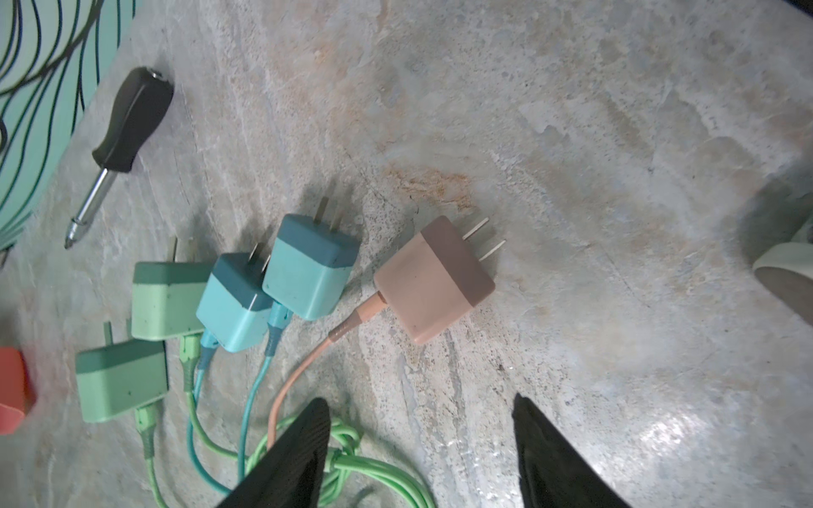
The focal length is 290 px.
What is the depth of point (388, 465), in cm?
15.6
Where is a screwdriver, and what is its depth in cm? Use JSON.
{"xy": [142, 99], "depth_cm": 21.6}
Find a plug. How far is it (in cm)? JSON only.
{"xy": [314, 255], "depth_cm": 15.0}
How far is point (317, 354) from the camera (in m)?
0.169
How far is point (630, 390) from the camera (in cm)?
12.8
